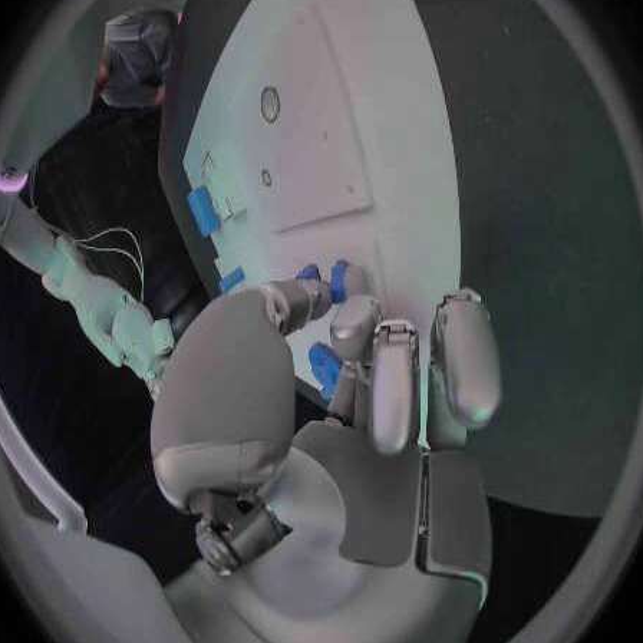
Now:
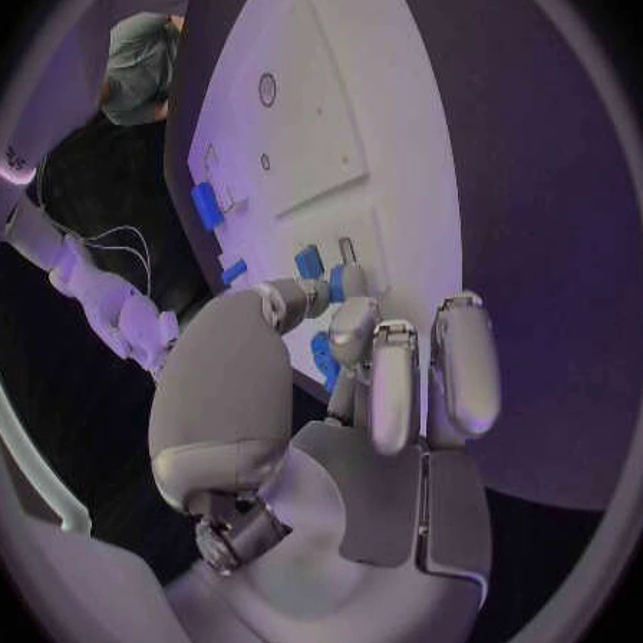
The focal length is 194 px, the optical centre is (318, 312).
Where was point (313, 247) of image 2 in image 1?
[313, 266]
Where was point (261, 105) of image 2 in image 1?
[263, 120]
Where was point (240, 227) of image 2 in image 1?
[238, 237]
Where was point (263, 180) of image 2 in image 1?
[263, 194]
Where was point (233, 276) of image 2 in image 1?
[230, 284]
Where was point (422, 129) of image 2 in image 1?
[429, 165]
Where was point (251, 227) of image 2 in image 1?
[250, 238]
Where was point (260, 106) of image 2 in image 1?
[262, 121]
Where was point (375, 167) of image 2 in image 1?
[380, 196]
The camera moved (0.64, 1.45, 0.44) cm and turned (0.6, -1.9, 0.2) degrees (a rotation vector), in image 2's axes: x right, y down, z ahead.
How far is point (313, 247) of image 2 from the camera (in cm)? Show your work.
In image 1: (313, 266)
Lens distortion: too large to triangulate
Depth by eye ≈ 15.9 cm
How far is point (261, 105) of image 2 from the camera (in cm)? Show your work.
In image 1: (263, 120)
Lens distortion: too large to triangulate
Depth by eye ≈ 11.7 cm
